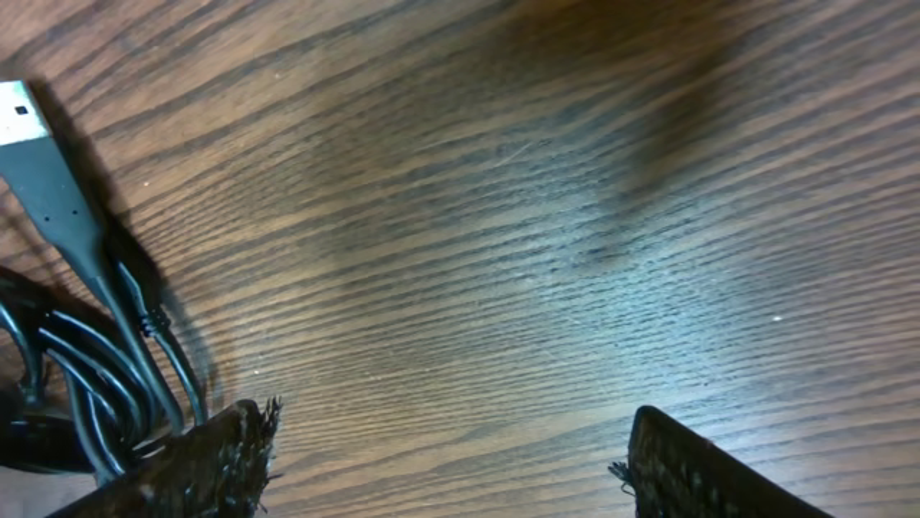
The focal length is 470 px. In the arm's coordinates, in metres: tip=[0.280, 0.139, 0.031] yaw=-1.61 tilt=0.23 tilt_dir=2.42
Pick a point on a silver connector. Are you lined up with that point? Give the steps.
Silver connector: at (30, 123)
Spot straight below the gripper: (478, 302)
Gap right in the image ≈ -0.113 m
Gap up in the image ≈ 0.045 m
Image right, in the arm's axes = (cos(yaw), sin(yaw)) = (cos(-1.61), sin(-1.61)) = (-0.039, -0.999)
Image up, in the arm's axes = (-sin(yaw), cos(yaw)) = (0.999, -0.039)
Move = gap right * image right + gap up * image up = -0.113 * (-0.039, -0.999) + 0.045 * (0.999, -0.039) = (0.049, 0.111) m
New position = tip + move = (0.280, 0.139) + (0.049, 0.111) = (0.329, 0.250) m
Length of the move = sqrt(0.049^2 + 0.111^2) = 0.121 m
Lined up (within 0.02 m)? 0.121 >= 0.02, so no
